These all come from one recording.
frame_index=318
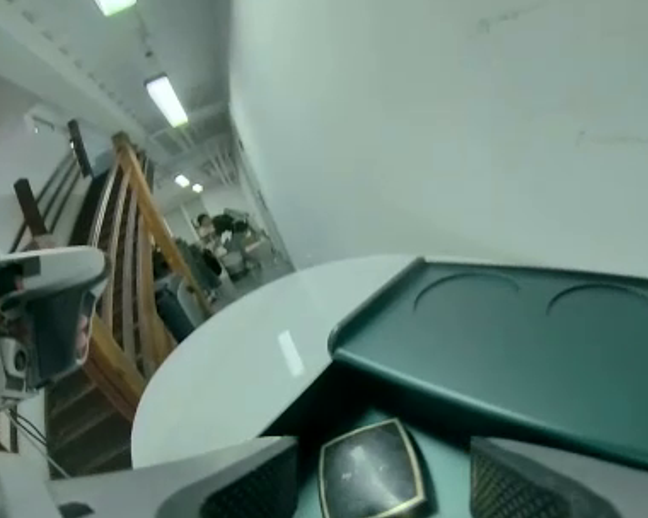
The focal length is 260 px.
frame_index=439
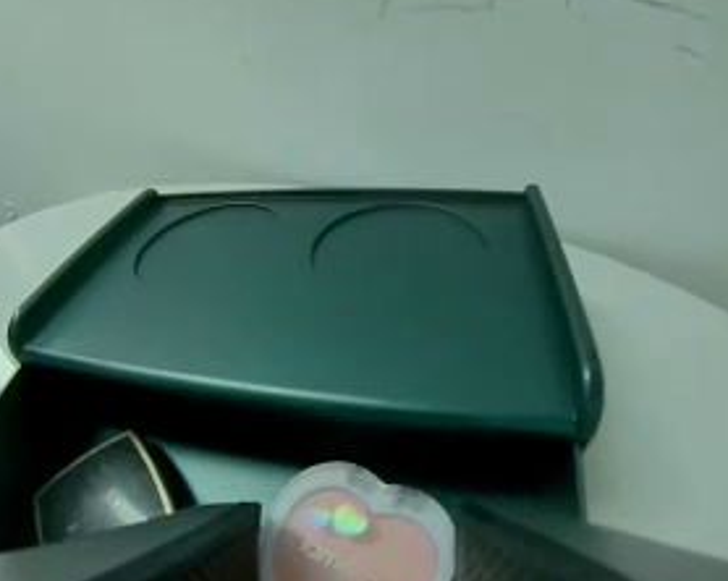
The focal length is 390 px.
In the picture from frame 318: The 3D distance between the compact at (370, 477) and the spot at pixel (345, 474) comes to 1.8 cm.
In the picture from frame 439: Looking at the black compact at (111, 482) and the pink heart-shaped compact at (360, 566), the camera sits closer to the pink heart-shaped compact.
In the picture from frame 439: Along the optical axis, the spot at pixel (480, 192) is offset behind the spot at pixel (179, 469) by 4.3 cm.
